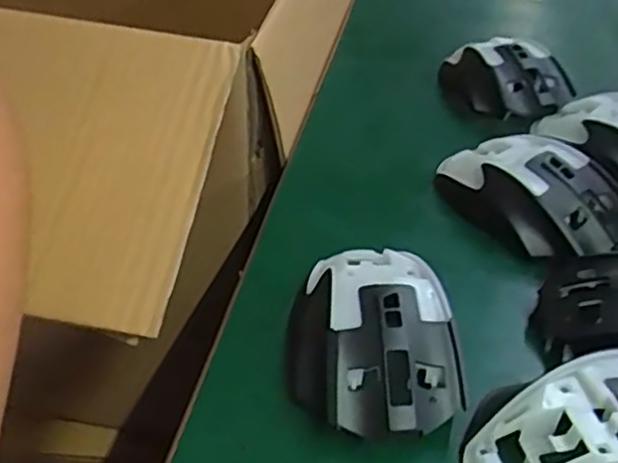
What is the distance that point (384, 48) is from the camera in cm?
58.9

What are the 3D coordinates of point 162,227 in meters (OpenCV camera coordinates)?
(-0.074, -0.002, 0.366)

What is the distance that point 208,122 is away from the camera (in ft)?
1.280

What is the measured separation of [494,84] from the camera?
0.489 metres

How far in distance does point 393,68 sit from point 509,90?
0.118 meters

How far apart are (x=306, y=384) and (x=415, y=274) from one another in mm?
70

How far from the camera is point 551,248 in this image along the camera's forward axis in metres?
0.380

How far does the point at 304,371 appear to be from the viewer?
31.4 centimetres

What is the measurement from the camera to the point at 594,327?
1.060 feet

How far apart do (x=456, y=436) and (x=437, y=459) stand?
0.012 meters

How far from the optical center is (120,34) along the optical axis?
0.423 m

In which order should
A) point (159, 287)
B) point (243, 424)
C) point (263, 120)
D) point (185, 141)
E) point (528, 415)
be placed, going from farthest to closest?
point (263, 120), point (185, 141), point (159, 287), point (243, 424), point (528, 415)

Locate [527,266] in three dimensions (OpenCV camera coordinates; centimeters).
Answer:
(11.6, 1.9, 38.0)

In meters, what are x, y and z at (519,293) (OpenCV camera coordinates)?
(0.109, 0.032, 0.370)

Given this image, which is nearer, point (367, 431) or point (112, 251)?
point (367, 431)

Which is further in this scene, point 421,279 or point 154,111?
point 154,111

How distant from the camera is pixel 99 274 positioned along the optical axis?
35.2 centimetres

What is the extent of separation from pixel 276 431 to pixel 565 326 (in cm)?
14.4

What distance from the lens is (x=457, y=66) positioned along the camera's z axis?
1.722 feet

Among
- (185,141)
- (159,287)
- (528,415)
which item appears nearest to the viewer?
(528,415)

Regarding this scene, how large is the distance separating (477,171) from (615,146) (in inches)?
3.61

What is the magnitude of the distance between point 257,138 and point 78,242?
152 millimetres

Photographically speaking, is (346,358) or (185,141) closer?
(346,358)
